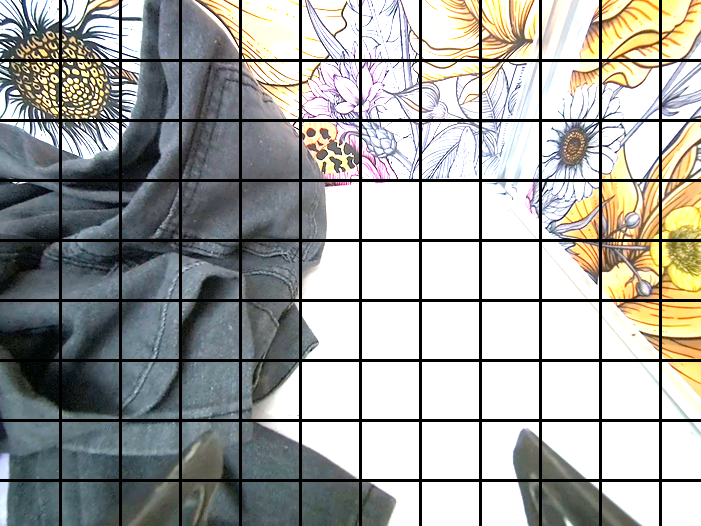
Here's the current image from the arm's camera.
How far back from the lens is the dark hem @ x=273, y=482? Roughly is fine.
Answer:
That's 14 centimetres.
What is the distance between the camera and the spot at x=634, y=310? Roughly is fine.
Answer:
The spot at x=634, y=310 sits about 28 centimetres away.
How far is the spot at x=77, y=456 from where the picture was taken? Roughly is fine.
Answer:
15 centimetres.
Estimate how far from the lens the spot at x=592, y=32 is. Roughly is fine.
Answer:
About 32 centimetres from the camera.
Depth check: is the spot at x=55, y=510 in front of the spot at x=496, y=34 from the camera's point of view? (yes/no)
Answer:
Yes.
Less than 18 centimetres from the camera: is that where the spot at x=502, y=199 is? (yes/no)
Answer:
No.
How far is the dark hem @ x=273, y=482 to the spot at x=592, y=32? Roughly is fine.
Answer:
It's about 48 centimetres.
